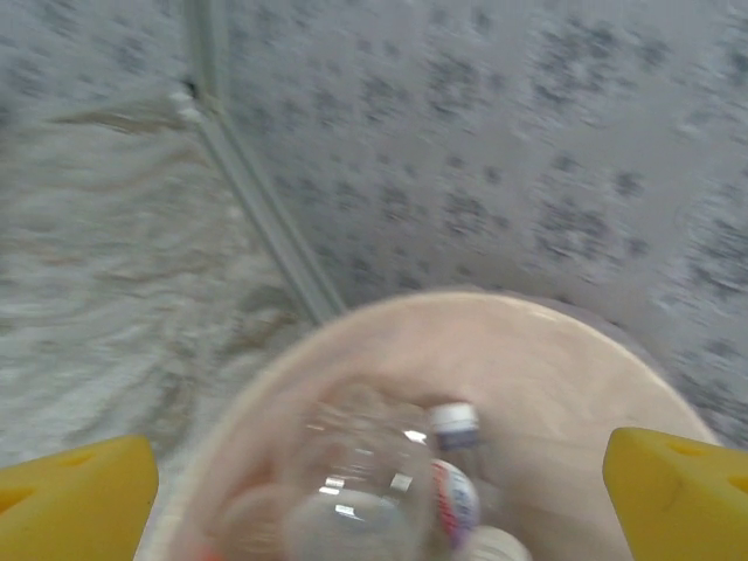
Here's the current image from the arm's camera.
Which horizontal side of the pinkish bin at (549,351) does the robot's hand occupy in the photo? left
Judging by the image, which way, down or up, should the red-and-blue label at (456,497) go to reach the pinkish bin at (549,351)? up
Is the red-and-blue label at (456,497) currently positioned left of the claw? no
